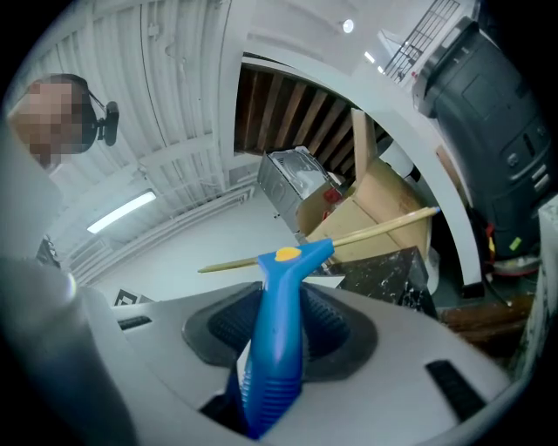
Find the depth of pixel (167, 287). Roughly is fine.
Close to 6 ft.
Which one is closer to the lens, pixel (281, 149) or pixel (285, 144), in this image?
Pixel (281, 149) is closest.
How much distance lies between pixel (387, 145) and pixel (285, 144), point to point? Roughly is fine.
My estimate is 5 ft.
Figure out whether pixel (349, 156) or pixel (314, 227) is nearer the camera.
Pixel (314, 227) is closer to the camera.
distance camera pixel (268, 158)
Roughly is fine.
Approximately 4 ft.
